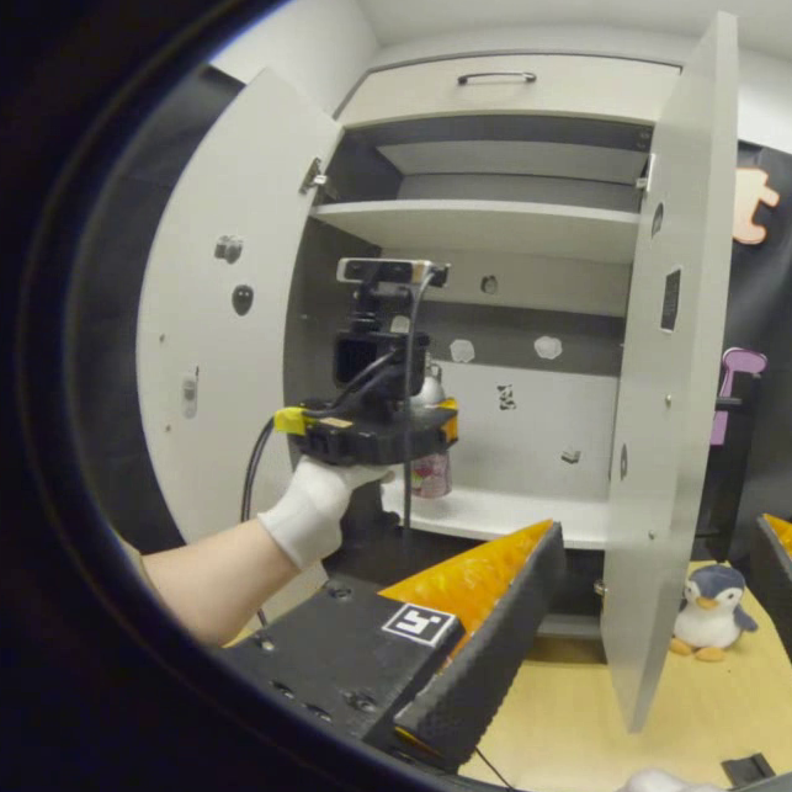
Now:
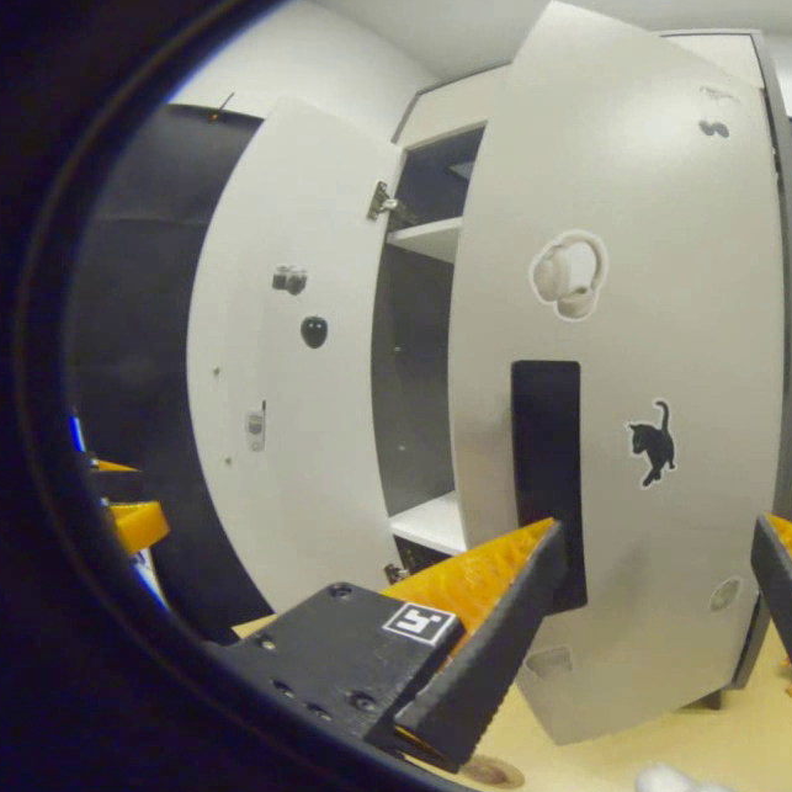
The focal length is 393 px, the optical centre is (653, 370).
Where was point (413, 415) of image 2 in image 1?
[313, 384]
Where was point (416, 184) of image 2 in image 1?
[345, 162]
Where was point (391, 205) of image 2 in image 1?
[320, 180]
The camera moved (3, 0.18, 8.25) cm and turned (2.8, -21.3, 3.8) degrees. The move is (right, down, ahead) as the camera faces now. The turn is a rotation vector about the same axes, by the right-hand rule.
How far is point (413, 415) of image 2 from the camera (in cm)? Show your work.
Same point in image 1: (313, 384)
Lens distortion: too large to triangulate
Estimated depth: about 47.7 cm
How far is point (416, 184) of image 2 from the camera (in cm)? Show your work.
Same point in image 1: (345, 162)
Lens distortion: too large to triangulate
Estimated depth: about 41.7 cm
